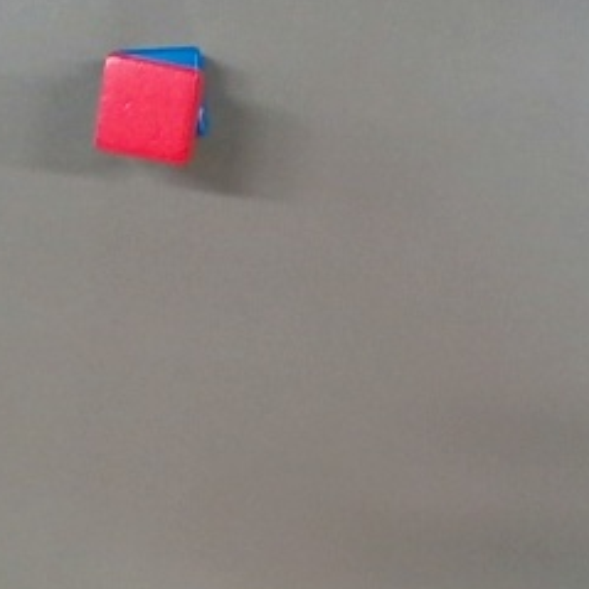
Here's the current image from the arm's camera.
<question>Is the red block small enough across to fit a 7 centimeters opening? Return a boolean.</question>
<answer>True</answer>
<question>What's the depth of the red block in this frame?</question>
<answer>49.9 centimeters</answer>
